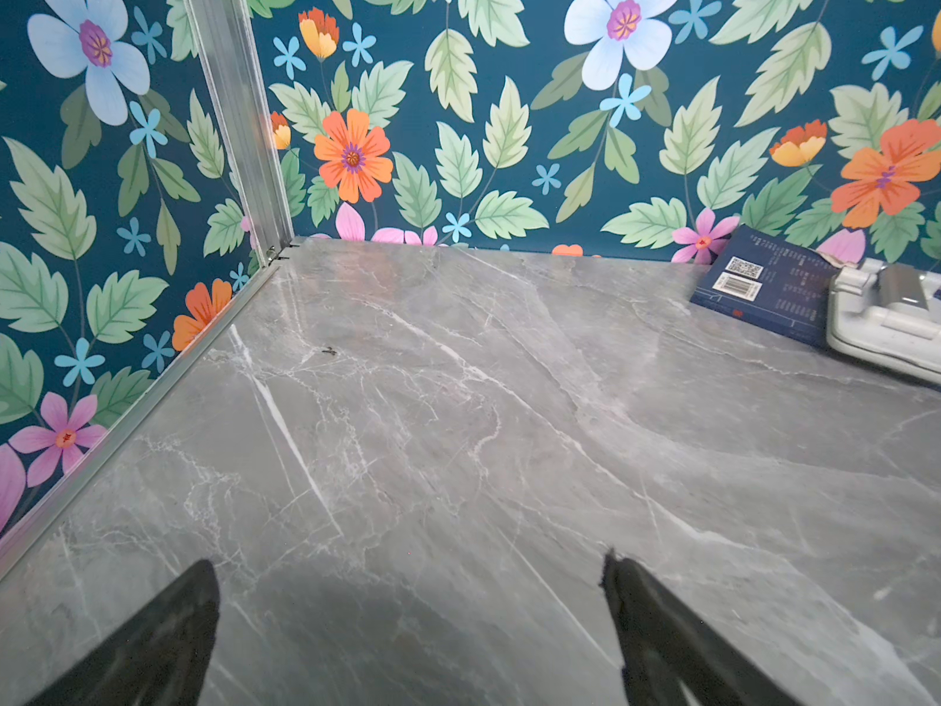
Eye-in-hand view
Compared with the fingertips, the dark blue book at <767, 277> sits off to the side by 12.1 in right.
